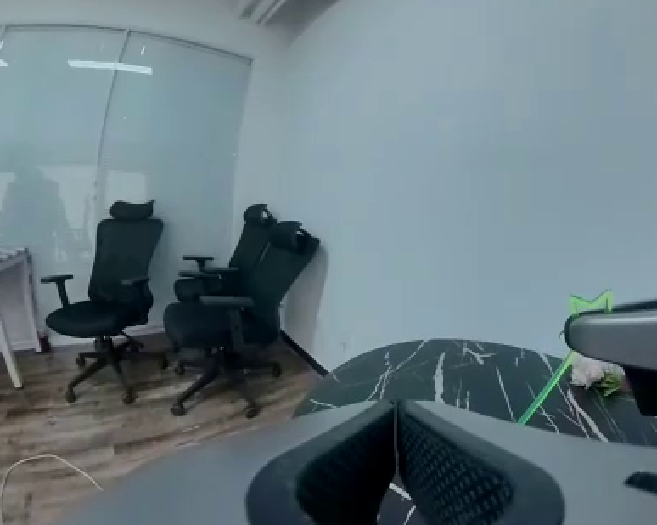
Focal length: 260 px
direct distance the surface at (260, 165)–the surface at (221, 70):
37 inches.
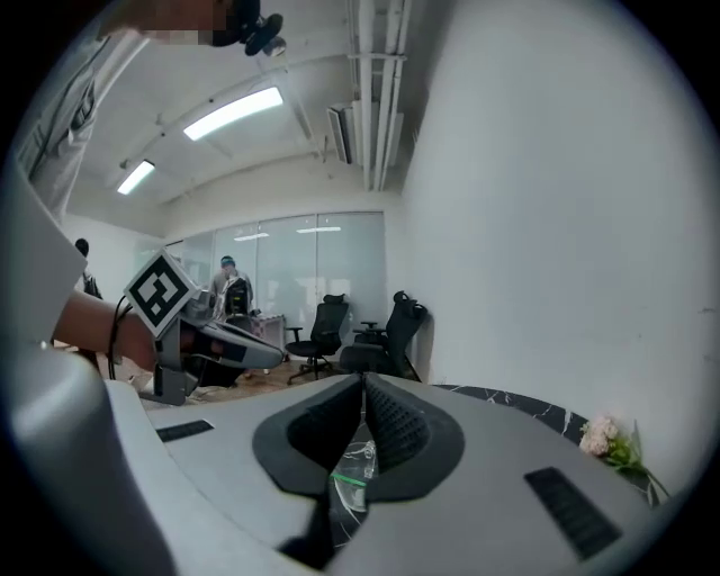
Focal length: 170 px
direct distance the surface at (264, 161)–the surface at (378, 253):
109 inches.
